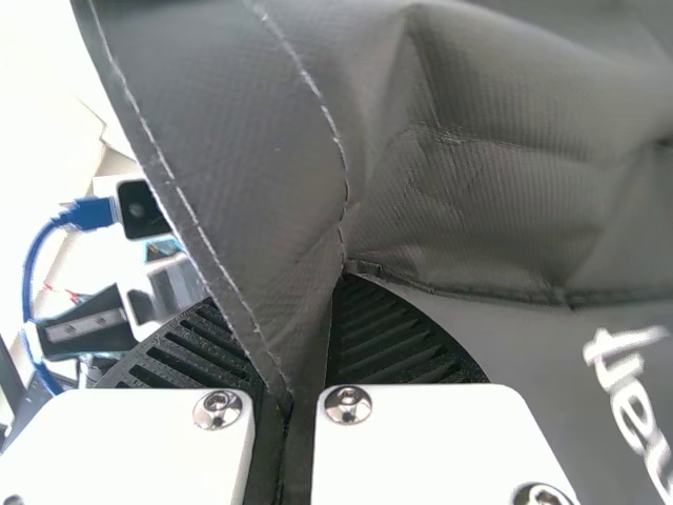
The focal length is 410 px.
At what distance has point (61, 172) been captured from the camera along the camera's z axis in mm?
2947

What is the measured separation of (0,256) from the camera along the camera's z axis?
7.487 feet

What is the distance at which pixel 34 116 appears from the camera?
2.62m

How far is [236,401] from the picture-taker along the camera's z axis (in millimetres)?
68

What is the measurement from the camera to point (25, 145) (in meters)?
2.59

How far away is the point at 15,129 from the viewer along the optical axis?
2498mm

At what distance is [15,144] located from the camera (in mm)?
2513
